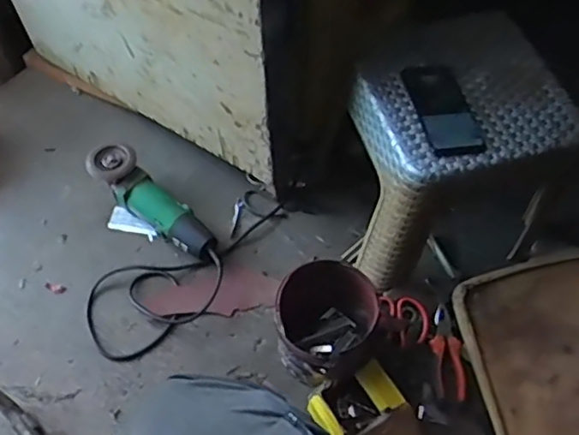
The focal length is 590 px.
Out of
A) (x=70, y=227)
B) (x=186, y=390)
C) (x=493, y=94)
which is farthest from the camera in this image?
(x=70, y=227)

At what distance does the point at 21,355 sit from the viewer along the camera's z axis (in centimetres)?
90.5

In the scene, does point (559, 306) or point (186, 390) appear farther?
point (559, 306)

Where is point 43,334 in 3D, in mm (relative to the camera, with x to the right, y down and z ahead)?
(-389, 185, 927)

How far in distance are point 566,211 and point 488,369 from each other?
1.136ft

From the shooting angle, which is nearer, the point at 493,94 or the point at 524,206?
the point at 493,94

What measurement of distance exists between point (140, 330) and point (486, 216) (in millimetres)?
621

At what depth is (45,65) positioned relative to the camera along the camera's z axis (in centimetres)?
119.9

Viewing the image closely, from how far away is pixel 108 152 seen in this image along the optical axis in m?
1.009

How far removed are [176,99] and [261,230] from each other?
269 mm

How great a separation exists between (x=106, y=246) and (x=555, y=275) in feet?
2.434

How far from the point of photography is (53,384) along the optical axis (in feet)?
2.890

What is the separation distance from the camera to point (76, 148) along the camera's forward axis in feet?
3.632

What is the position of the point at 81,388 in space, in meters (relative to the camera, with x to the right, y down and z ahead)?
(-0.311, 0.256, 0.879)

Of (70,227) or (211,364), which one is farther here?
(70,227)

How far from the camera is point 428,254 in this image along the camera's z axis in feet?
3.359

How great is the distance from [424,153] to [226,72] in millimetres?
308

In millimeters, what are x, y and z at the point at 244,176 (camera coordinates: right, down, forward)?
(-83, -75, 1081)

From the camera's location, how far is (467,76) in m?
0.862

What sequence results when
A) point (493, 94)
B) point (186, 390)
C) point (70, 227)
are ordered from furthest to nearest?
point (70, 227), point (493, 94), point (186, 390)

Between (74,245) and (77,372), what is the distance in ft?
0.731

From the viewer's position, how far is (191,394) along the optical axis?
2.225 ft

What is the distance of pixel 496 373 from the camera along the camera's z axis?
87.8 cm
